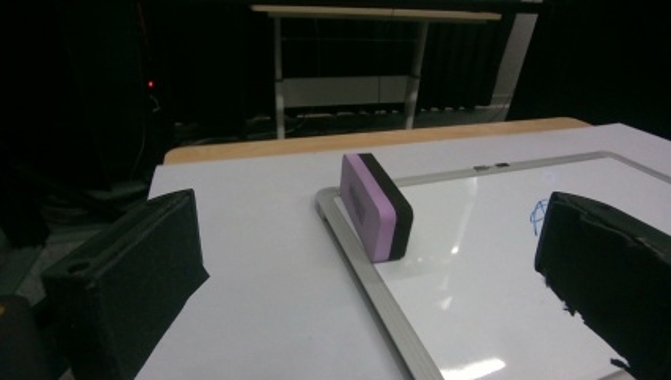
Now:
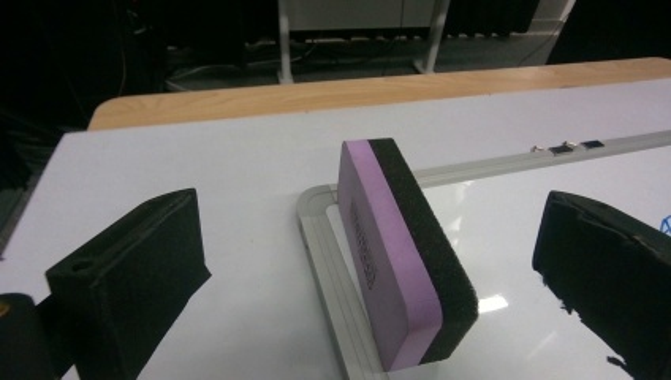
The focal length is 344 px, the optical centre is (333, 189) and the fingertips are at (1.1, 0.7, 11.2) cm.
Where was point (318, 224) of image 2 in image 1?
[329, 205]
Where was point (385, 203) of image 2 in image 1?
[368, 177]
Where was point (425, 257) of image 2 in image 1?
[393, 203]
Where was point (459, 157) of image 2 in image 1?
[420, 174]
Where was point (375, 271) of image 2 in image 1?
[364, 211]
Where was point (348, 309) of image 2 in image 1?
[350, 240]
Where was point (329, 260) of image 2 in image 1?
[338, 220]
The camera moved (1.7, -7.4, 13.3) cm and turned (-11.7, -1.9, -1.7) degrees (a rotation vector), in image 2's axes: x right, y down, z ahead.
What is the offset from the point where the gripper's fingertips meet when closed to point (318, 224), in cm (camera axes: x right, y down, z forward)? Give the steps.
In image 1: (329, 205)
Lens distortion: small
With the camera's turn undone = (329, 205) rotated by (11.7, 1.9, 1.7) degrees = (341, 134)
Parallax in y = 134 - 224 = -90 px
Pixels from centre = 134 - 189 = -55 px
Depth = (focal length * move down - pixels from centre * move ahead) / parallax = (344 * (-7.4) - (-55) * 13.3) / (-90) = (-2545.6 - (-731.5)) / (-90) = -1814.1 / (-90) = 20.2 cm
Right of the camera = (x - centre x) * depth / focal length = (318 - 333) * 20.2 / 344 = -0.9 cm
Down from the camera = (y - centre y) * depth / focal length = (224 - 189) * 20.2 / 344 = 2.1 cm
Offset = (right, down, depth) - fingertips = (-0.9, 2.1, 20.2) - (1.1, 0.7, 11.2) = (-2.0, 1.4, 9.0) cm
Between the fingers? no
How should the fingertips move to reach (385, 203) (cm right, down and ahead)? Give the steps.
In image 1: (368, 177)
Lens distortion: small
With the camera's turn undone = (368, 177) rotated by (11.7, 1.9, 1.7) degrees = (382, 106)
Parallax in y = 106 - 203 = -97 px
Pixels from centre = 106 - 189 = -83 px
Depth = (focal length * move down - pixels from centre * move ahead) / parallax = (344 * (-7.4) - (-83) * 13.3) / (-97) = (-2545.6 - (-1103.9)) / (-97) = -1441.7 / (-97) = 14.9 cm
Right of the camera = (x - centre x) * depth / focal length = (385 - 333) * 14.9 / 344 = 2.3 cm
Down from the camera = (y - centre y) * depth / focal length = (203 - 189) * 14.9 / 344 = 0.6 cm
Offset = (right, down, depth) - fingertips = (2.3, 0.6, 14.9) - (1.1, 0.7, 11.2) = (1.2, -0.1, 3.7) cm
Between the fingers? no
